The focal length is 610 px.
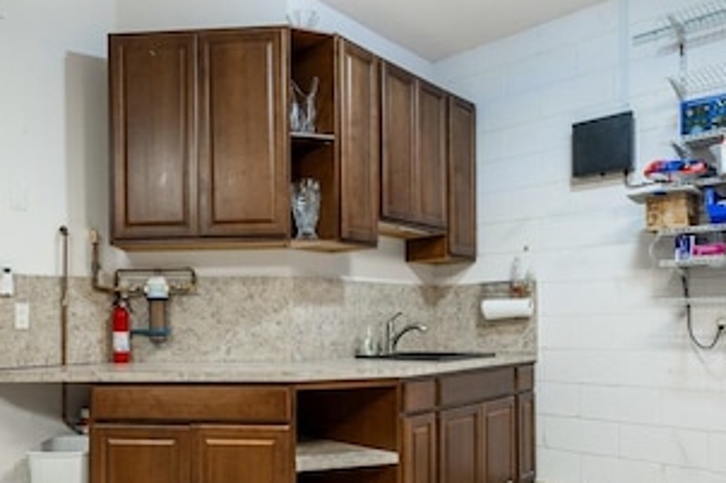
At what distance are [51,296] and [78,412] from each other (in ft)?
2.05

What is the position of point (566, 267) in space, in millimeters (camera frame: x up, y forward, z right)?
(-200, 4213, 1183)

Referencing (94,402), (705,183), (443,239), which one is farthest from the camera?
(443,239)

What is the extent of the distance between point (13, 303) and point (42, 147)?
832 millimetres

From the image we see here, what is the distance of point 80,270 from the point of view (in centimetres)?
304

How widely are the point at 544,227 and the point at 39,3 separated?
3268 mm

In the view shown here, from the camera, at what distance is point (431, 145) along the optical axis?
4161mm

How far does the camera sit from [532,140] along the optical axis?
14.7ft

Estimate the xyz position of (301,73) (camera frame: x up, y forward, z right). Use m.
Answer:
(0.91, 3.56, -0.39)

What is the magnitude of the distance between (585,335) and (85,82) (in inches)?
129

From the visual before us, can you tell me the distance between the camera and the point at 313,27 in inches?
148

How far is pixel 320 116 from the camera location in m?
3.47

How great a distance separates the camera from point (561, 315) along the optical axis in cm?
419

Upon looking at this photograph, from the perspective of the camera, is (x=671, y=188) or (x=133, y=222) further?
(x=671, y=188)

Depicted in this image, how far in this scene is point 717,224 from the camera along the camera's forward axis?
3.50 meters

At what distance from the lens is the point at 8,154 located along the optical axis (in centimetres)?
284

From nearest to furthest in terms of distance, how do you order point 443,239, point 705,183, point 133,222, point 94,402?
point 94,402 < point 133,222 < point 705,183 < point 443,239

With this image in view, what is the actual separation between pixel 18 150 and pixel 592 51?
340 centimetres

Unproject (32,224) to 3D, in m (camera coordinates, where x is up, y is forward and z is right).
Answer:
(0.10, 2.88, -1.69)

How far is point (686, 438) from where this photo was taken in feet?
12.2

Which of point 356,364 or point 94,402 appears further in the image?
point 356,364

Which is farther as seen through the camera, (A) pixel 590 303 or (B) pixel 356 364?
(A) pixel 590 303

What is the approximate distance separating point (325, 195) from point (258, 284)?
0.61 metres
